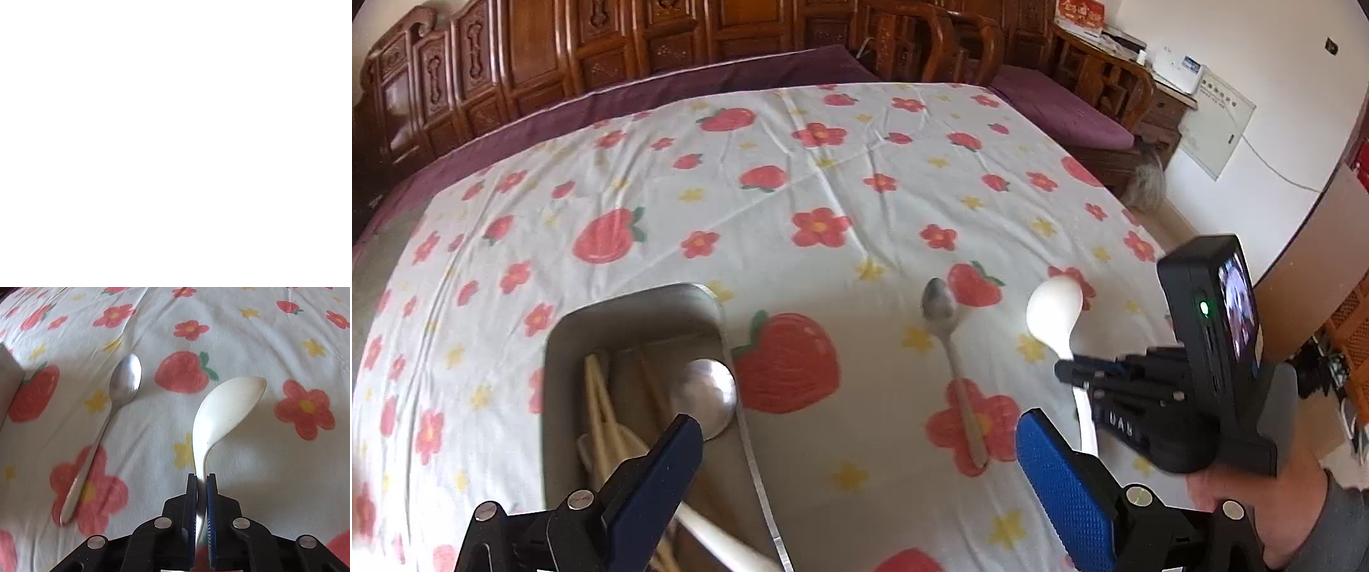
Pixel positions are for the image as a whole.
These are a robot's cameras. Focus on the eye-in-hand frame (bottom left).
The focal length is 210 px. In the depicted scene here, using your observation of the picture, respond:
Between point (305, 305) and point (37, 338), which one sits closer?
point (305, 305)

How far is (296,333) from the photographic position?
0.623 ft

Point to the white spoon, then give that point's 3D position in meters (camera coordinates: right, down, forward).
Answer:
(227, 410), at (0.028, -0.011, 0.113)

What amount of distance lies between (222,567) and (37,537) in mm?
146

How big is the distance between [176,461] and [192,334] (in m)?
0.131

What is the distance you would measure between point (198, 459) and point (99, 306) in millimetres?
275

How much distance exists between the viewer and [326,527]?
105 mm

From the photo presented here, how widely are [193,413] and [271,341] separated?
0.375ft

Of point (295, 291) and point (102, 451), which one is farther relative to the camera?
point (295, 291)

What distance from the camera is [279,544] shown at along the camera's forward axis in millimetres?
67

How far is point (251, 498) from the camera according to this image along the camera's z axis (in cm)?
12.5

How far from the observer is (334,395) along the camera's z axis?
149mm

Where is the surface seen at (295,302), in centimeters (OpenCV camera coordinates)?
(16.1, -17.8, 22.3)

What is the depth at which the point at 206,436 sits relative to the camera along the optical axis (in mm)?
116

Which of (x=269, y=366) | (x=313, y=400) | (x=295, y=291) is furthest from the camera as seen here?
(x=295, y=291)

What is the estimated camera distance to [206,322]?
0.210m

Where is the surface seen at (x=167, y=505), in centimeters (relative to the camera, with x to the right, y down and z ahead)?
(-0.4, 3.5, 9.5)

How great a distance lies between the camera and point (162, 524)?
0.253ft
